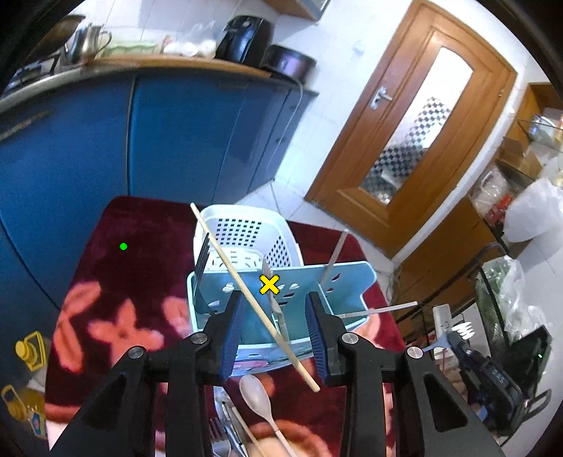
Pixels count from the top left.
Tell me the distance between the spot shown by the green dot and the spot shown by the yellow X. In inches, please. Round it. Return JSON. {"estimate_in": 10}
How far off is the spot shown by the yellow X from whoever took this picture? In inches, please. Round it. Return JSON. {"estimate_in": 6}
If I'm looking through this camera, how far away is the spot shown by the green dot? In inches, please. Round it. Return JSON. {"estimate_in": 11}
